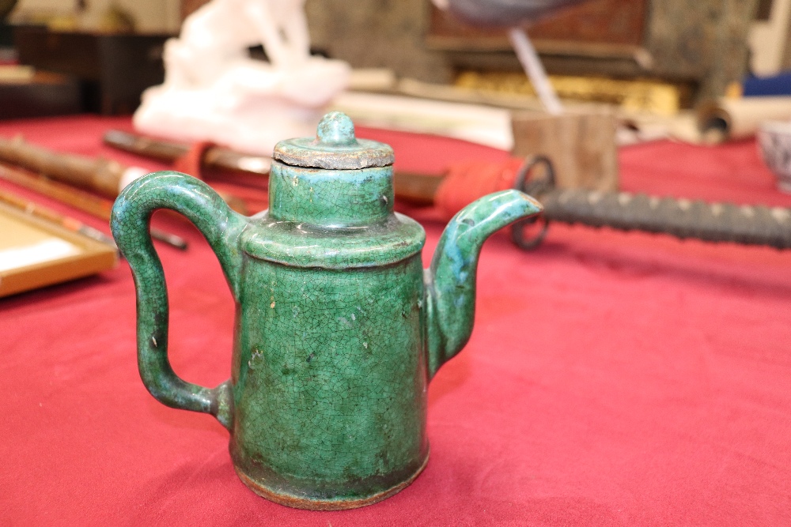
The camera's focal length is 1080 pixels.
Measured from the camera, the green glazed teapot is 0.461 meters away.
The distance from the camera to the teapot spout is 0.494 meters.
Out of the teapot base rim and the wooden plank, closest to the camera is the teapot base rim.
The distance from the camera to pixel 28,275 comes out to 0.681 meters.
The range from the camera to the teapot handle seen at 155,284 is 0.483 meters.
Judging by eye, pixel 168,180 is 0.471 meters from the camera.
Seen from the camera, pixel 755,365 lies at a depth of 0.651 meters.
Pixel 255,441 has a depth from the camera of 0.481 meters.
